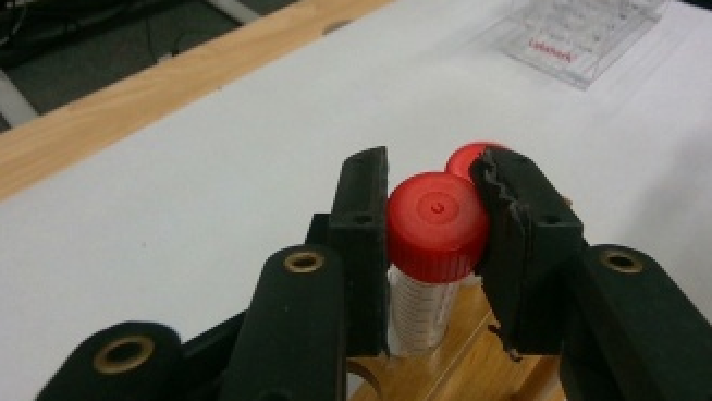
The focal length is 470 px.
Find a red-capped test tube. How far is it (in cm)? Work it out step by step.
Pixel: (436, 214)
Edges: (395, 263), (473, 263)
Span in pixels = 473 - 395 = 78 px
Actual span ~ 1.4 cm
Depth = focal length * actual span / span in pixels = 470 * 1.4 / 78 = 8.4 cm
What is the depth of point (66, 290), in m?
0.236
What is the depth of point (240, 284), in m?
0.242
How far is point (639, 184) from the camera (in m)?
0.297
